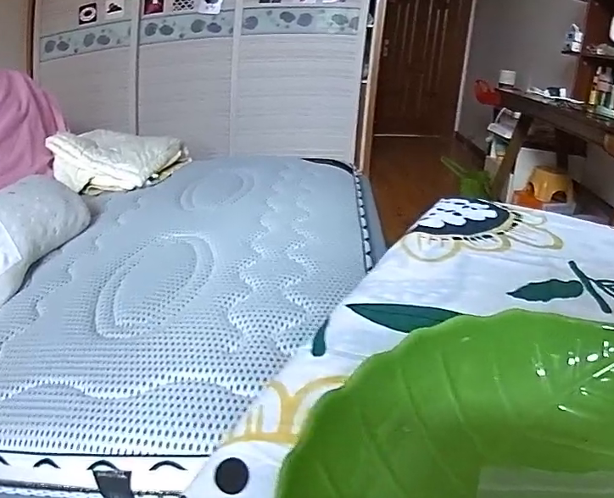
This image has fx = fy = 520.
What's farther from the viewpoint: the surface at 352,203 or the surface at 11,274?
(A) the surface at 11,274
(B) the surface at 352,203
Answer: (B) the surface at 352,203
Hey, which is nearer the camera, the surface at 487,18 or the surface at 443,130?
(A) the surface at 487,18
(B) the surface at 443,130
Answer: (A) the surface at 487,18
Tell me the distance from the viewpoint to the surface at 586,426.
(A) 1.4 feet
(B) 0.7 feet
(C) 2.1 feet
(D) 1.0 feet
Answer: (B) 0.7 feet
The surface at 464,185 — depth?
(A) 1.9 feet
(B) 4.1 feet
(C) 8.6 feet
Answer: (C) 8.6 feet
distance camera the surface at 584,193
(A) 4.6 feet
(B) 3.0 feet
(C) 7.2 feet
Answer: (C) 7.2 feet
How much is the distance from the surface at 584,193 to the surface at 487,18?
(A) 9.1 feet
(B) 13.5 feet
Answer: (A) 9.1 feet
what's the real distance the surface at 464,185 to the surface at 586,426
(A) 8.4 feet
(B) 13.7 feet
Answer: (A) 8.4 feet
